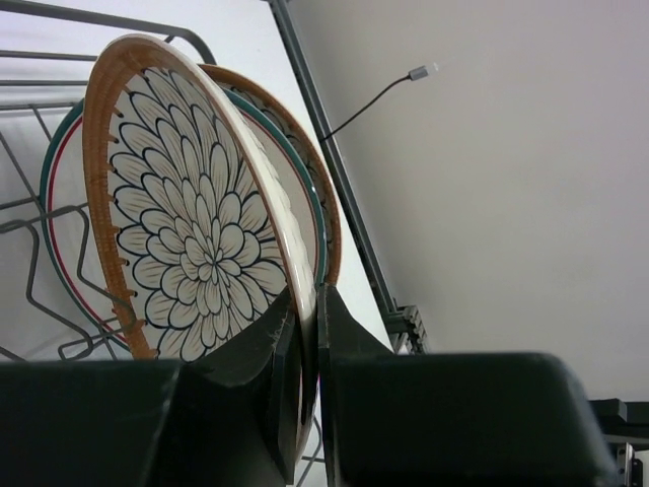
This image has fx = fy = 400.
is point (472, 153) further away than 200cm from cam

nope

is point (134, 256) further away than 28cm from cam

nope

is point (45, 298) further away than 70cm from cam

nope

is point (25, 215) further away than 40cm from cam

nope

